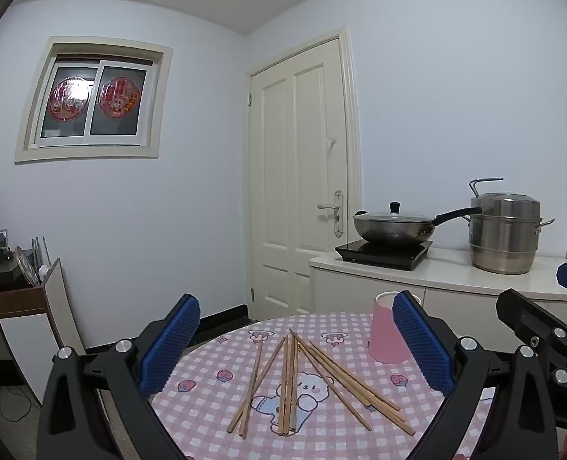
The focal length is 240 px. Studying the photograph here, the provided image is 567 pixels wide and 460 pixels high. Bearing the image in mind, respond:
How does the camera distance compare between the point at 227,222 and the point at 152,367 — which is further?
the point at 227,222

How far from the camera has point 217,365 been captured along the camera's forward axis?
354mm

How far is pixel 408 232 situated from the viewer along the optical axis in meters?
0.702

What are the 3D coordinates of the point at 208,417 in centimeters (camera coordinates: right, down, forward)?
(-10.1, 24.4, 23.5)

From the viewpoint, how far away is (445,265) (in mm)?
658

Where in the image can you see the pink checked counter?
(334, 450)

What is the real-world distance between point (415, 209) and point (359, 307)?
58.1 centimetres

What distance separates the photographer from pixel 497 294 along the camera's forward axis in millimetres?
404

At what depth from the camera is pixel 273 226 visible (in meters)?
1.642

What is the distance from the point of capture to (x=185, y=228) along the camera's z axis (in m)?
1.554

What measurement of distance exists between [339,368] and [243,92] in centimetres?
197.3

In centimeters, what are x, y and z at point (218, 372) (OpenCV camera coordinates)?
(-10.8, 23.1, 33.6)

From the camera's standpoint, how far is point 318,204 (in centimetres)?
136.5

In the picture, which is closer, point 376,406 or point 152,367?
point 152,367

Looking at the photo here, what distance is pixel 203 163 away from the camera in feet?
5.283

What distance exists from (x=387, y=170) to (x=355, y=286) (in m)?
0.649

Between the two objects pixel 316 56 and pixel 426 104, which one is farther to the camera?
pixel 316 56

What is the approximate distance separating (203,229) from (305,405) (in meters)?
1.529
